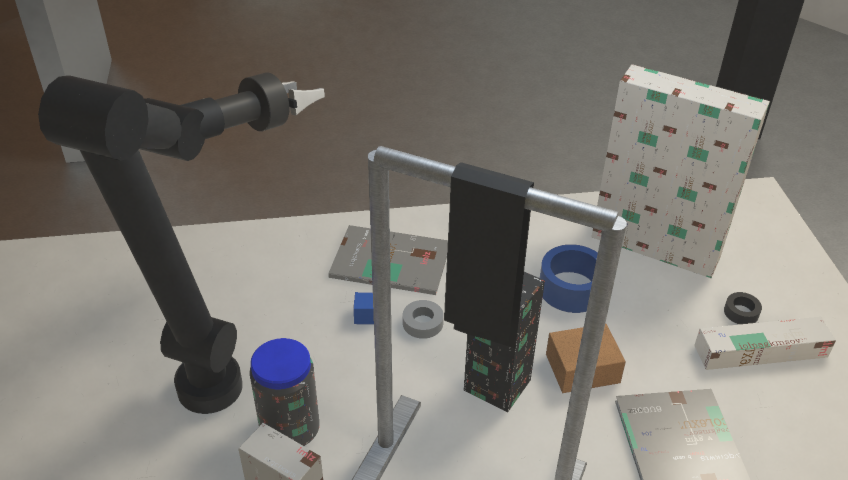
I'm wondering how far the surface at [196, 151] is from the box seen at [764, 343]. Measure in centimeters. No need to be exact. Say it as you would aloud.
eighty-three centimetres
Does the book seen at [407, 260] lie beyond 70 centimetres of the camera? Answer yes or no.
yes
Estimate how far from the lens the box seen at [764, 343] is. Measure in centimeters. No need to be exact. Say it as you would aloud.
one hundred twenty-eight centimetres
what is distance of the surface at [528, 258] to the camera
Measure in centimeters. No need to be exact. Say it as you would aloud.
one hundred forty-seven centimetres
